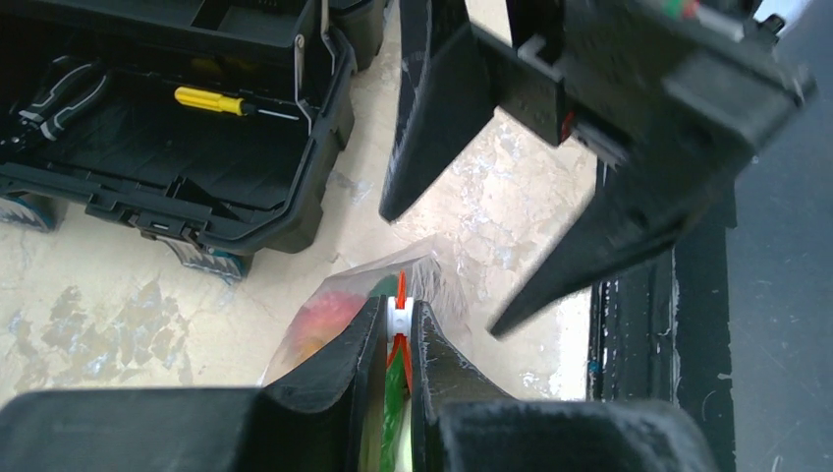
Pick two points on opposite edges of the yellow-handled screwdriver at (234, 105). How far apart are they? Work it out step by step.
Physical size ~ 14.4 cm
Edges: (175, 94), (297, 118)
Size in pixels = sqrt((297 - 175)**2 + (118 - 94)**2) = 124 px
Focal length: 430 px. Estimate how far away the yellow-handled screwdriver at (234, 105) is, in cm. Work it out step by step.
Distance from the camera = focal length * physical size / size in pixels = 430 * 14.4 / 124 = 49.9 cm
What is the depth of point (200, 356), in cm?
40.4
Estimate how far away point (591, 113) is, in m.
0.15
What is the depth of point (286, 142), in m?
0.47
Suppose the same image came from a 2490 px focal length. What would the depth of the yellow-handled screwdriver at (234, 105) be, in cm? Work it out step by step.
Distance from the camera = focal length * physical size / size in pixels = 2490 * 14.4 / 124 = 289.2 cm
